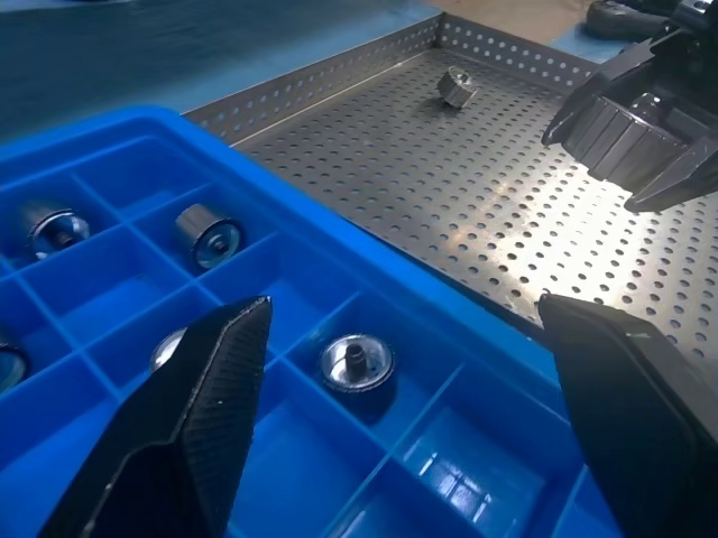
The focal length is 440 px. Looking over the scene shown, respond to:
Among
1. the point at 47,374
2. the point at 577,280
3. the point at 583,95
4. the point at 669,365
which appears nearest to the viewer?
the point at 669,365

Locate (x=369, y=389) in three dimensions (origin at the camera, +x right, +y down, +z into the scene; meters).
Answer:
(0.005, 0.047, 0.178)

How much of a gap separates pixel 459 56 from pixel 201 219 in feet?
1.443

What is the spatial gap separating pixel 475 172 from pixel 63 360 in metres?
0.307

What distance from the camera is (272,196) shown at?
0.211 m

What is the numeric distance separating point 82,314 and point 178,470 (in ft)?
0.613

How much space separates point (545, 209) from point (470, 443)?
21.4cm

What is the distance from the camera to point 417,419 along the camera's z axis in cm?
16.2

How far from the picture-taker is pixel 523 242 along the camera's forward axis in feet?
0.998

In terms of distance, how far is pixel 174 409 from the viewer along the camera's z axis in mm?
63

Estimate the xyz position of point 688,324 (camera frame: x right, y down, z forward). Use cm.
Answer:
(20.6, 3.2, 27.0)

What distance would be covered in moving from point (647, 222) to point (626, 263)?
62 millimetres

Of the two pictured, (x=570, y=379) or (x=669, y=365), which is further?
(x=570, y=379)

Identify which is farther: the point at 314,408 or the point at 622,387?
the point at 314,408

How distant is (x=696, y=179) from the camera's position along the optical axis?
155mm

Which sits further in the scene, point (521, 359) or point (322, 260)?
point (322, 260)

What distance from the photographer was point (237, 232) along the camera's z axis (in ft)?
0.766

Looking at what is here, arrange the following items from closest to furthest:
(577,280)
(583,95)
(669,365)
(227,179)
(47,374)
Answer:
1. (669,365)
2. (47,374)
3. (583,95)
4. (227,179)
5. (577,280)

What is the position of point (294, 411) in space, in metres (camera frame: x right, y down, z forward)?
(-0.027, 0.060, 0.188)

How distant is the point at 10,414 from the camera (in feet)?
0.502

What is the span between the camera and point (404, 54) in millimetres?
500

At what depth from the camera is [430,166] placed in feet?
1.166

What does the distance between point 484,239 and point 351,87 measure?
0.236m
